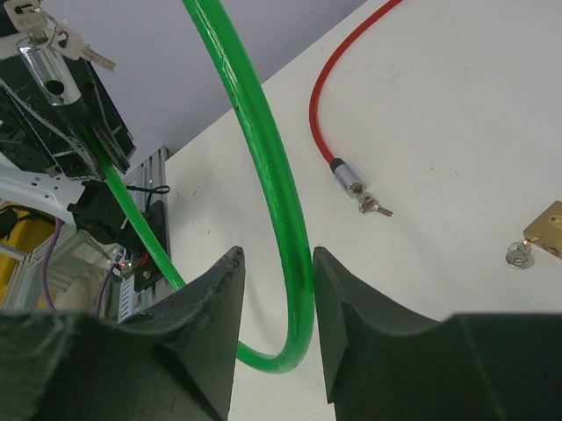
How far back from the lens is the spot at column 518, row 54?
The camera is 0.414 m from the spot at column 518, row 54.
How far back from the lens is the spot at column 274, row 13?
The camera is 0.731 m from the spot at column 274, row 13.
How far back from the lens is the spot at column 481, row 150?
The camera is 0.371 m from the spot at column 481, row 150.
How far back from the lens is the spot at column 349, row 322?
The camera is 0.074 m from the spot at column 349, row 322.
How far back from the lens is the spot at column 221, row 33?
The camera is 0.112 m from the spot at column 221, row 33.
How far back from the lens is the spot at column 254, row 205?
The camera is 0.531 m from the spot at column 254, row 205.
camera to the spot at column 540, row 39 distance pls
It's 0.409 m away.
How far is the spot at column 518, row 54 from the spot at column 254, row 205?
I'd say 0.397 m.
